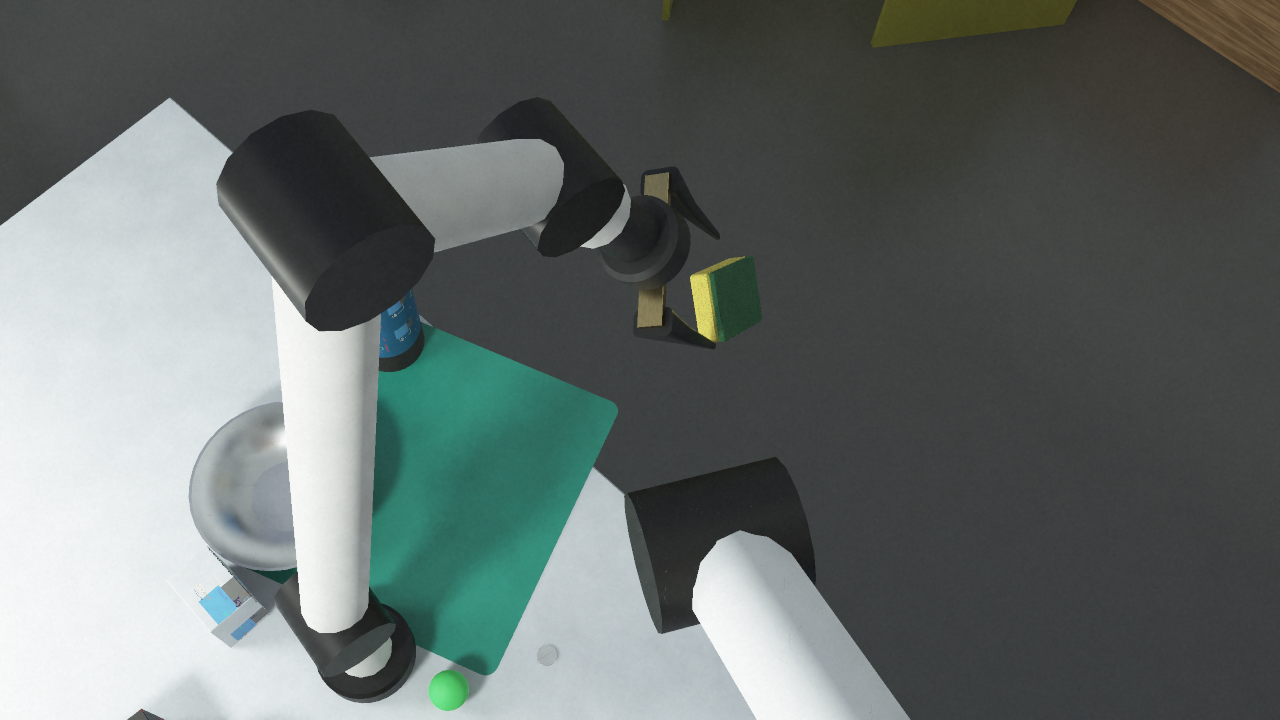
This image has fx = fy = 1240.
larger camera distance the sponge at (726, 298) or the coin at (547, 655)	coin
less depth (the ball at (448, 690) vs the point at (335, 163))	point at (335, 163)
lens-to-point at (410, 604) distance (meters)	1.29
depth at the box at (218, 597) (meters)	1.21
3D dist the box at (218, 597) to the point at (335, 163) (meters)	0.75
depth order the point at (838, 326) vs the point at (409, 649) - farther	point at (838, 326)
